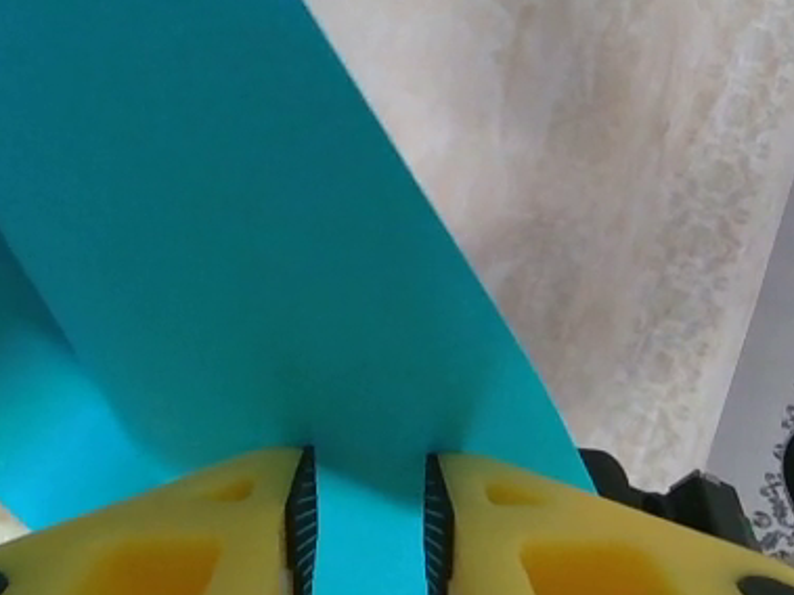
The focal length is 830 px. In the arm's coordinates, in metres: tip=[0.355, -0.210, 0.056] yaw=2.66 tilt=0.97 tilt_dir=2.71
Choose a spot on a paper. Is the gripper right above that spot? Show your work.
Paper: pixel (128, 141)
Going straight down, the gripper lands at: (132, 367)
Offset right in the image ≈ -0.013 m
Offset up in the image ≈ 0.042 m
Image right, in the arm's axes = (cos(yaw), sin(yaw)) = (cos(2.66), sin(2.66)) = (-0.886, 0.463)
Image up, in the arm's axes = (-sin(yaw), cos(yaw)) = (-0.463, -0.886)
Move = offset right · image right + offset up · image up = -0.013 · (-0.886, 0.463) + 0.042 · (-0.463, -0.886) = (-0.008, -0.043) m
Target = tip + move = (0.355, -0.210) + (-0.008, -0.043) = (0.347, -0.253) m
Distance to move = √((-0.008)² + (-0.043)²) = 0.044 m
Lined up (within 0.02 m)? 0.044 ≥ 0.02, so no
